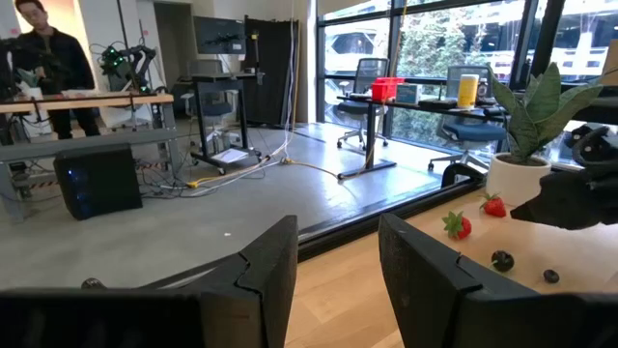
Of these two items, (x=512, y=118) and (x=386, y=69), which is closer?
(x=512, y=118)

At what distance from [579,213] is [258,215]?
6.949ft

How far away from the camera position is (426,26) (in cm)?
350.5

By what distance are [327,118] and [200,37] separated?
2412mm

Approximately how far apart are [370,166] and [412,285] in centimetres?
318.0

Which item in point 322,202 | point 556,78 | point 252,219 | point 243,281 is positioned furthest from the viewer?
point 322,202

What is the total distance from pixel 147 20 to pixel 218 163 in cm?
194.5

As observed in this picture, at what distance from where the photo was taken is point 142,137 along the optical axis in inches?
98.02

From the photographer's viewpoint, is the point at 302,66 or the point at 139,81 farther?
the point at 302,66

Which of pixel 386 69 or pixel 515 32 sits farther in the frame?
pixel 386 69

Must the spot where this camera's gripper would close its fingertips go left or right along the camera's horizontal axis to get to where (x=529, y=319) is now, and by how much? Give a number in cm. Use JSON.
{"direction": "right", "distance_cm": 1.9}

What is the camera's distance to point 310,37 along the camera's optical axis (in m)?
4.540

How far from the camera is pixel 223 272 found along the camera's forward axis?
67mm

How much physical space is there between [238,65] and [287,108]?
4.791 ft

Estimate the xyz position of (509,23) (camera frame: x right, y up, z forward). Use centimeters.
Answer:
(189.4, 147.0, 296.6)

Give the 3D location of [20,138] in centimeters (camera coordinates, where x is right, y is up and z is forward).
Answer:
(-233.5, 30.7, 248.0)

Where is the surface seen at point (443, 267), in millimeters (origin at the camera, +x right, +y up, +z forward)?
(29, -20, 67)

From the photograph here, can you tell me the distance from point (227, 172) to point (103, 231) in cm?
120.5

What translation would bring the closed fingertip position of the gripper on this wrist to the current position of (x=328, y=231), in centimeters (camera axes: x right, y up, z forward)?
(1.3, -5.6, 32.4)

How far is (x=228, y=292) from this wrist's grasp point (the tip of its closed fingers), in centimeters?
5.8

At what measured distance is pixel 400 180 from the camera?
2942 mm

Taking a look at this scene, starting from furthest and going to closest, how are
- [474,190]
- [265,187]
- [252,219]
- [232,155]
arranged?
1. [232,155]
2. [265,187]
3. [252,219]
4. [474,190]

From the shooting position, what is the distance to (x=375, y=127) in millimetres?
3098

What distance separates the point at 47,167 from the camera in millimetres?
2795

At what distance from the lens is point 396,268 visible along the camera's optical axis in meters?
0.087

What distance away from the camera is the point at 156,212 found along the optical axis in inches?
93.45

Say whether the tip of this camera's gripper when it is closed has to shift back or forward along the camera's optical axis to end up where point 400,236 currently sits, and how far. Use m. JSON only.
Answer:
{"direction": "back", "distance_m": 0.024}
